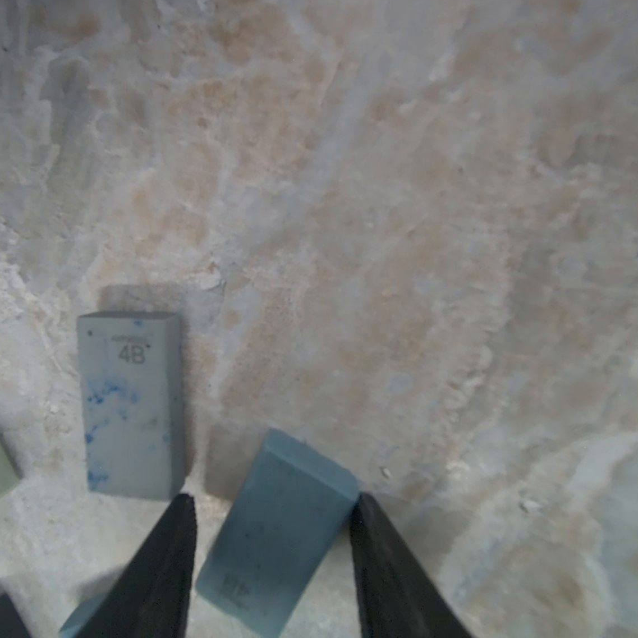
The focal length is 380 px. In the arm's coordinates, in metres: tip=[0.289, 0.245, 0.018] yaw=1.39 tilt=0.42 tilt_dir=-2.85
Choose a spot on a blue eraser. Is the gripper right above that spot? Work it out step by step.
Blue eraser: pixel (298, 494)
Spot straight below the gripper: (278, 517)
Offset right in the picture: about 0.005 m
Offset up in the picture: about 0.009 m
Picture right, in the arm's axes = (cos(yaw), sin(yaw)) = (cos(1.39), sin(1.39)) = (0.180, 0.984)
Picture up, in the arm's axes = (-sin(yaw), cos(yaw)) = (-0.984, 0.180)
Move = offset right * picture right + offset up * picture up = 0.005 * (0.180, 0.984) + 0.009 * (-0.984, 0.180) = (-0.008, 0.007) m
Goal = tip + move = (0.289, 0.245) + (-0.008, 0.007) = (0.281, 0.252) m
Distance to move = sqrt((-0.008)^2 + 0.007^2) = 0.011 m
Lined up (within 0.02 m)? 0.011 < 0.02, so yes
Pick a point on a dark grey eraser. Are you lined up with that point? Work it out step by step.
Dark grey eraser: pixel (129, 344)
Spot straight below the gripper: (278, 517)
Offset right in the picture: about -0.036 m
Offset up in the picture: about 0.041 m
Picture right, in the arm's axes = (cos(yaw), sin(yaw)) = (cos(1.39), sin(1.39)) = (0.180, 0.984)
Picture up, in the arm's axes = (-sin(yaw), cos(yaw)) = (-0.984, 0.180)
Move = offset right * picture right + offset up * picture up = -0.036 * (0.180, 0.984) + 0.041 * (-0.984, 0.180) = (-0.047, -0.028) m
Goal = tip + move = (0.289, 0.245) + (-0.047, -0.028) = (0.242, 0.217) m
Distance to move = sqrt((-0.047)^2 + (-0.028)^2) = 0.055 m
Lined up (within 0.02 m)? 0.055 >= 0.02, so no
